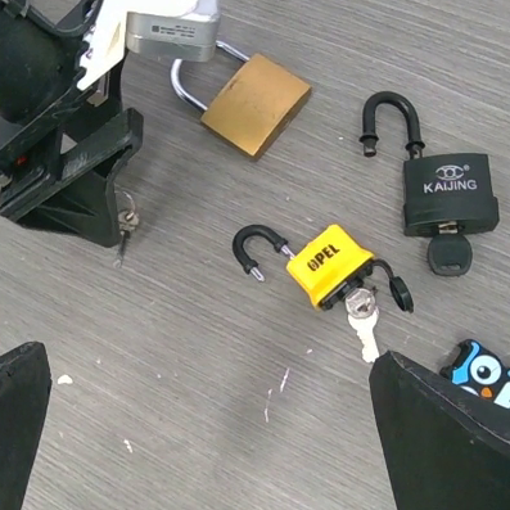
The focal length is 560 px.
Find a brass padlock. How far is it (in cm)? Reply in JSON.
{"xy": [260, 100], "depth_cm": 39.3}
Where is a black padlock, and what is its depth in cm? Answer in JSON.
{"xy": [450, 203], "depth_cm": 34.9}
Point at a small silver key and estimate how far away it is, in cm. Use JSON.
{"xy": [362, 310], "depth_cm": 36.2}
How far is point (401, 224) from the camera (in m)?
0.379
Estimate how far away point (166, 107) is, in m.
0.422
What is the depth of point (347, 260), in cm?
35.0
